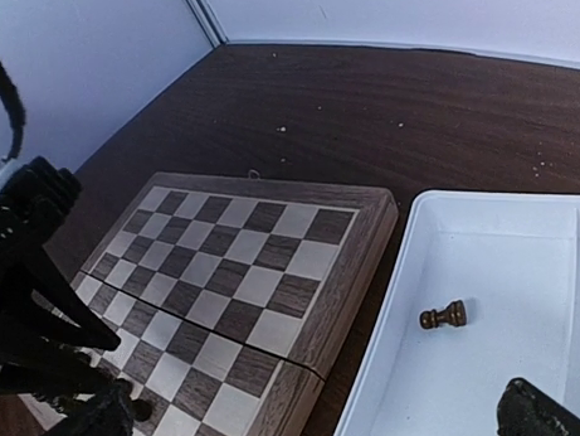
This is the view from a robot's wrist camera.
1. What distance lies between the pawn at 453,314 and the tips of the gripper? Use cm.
About 16.6 centimeters.
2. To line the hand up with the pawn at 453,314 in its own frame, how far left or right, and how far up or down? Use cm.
Right: 8.2 centimeters and down: 7.7 centimeters.
